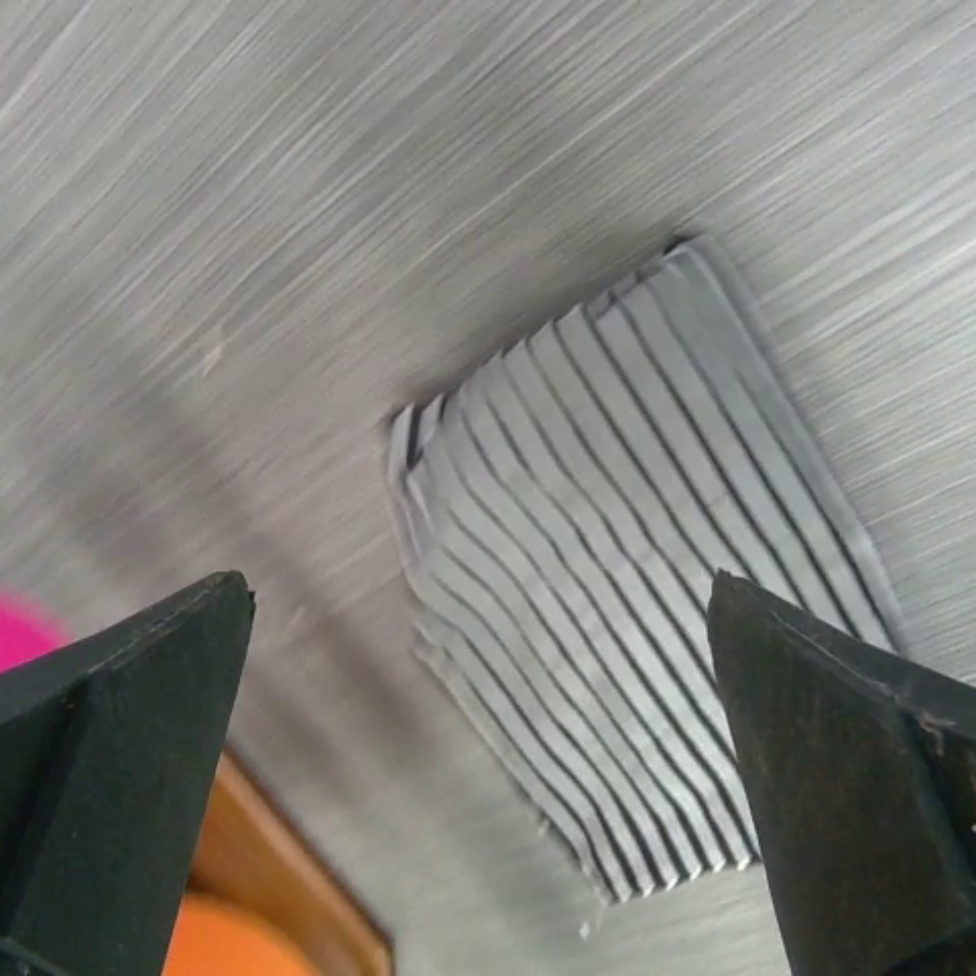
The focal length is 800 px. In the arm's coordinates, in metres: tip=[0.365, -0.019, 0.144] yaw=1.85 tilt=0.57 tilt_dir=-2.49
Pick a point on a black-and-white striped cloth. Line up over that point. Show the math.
Black-and-white striped cloth: at (623, 458)
Going straight down, the gripper lands at: (571, 418)
Offset right in the picture: about 0.018 m
Offset up in the picture: about -0.013 m
Picture right, in the arm's axes = (cos(yaw), sin(yaw)) = (cos(1.85), sin(1.85)) = (-0.276, 0.961)
Picture up, in the arm's axes = (-sin(yaw), cos(yaw)) = (-0.961, -0.276)
Move = offset right * picture right + offset up * picture up = 0.018 * (-0.276, 0.961) + (-0.013) * (-0.961, -0.276) = (0.008, 0.021) m
Target = tip + move = (0.365, -0.019) + (0.008, 0.021) = (0.373, 0.002) m
Length of the move = sqrt(0.008^2 + 0.021^2) = 0.022 m
Already lined up (within 0.02 m)? 0.022 >= 0.02, so no
